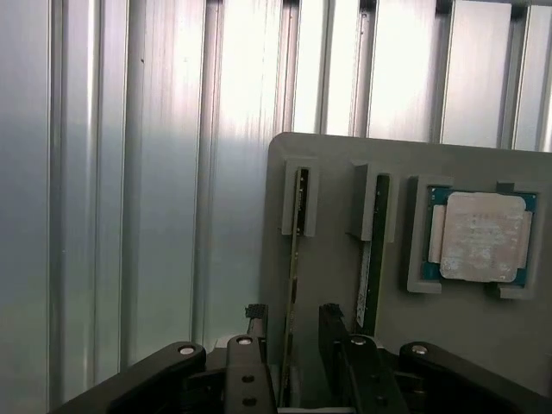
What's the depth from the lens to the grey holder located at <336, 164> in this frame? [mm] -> 175 mm
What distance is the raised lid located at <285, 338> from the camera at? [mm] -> The camera can't see the raised lid from here.
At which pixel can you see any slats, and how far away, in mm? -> <130, 173>, 182 mm
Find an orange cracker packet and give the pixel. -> This image doesn't seem to have an orange cracker packet in it.
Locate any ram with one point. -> <293, 255>
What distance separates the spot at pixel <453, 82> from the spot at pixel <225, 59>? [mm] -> 122 mm
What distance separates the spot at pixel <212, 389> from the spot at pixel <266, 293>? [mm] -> 86 mm
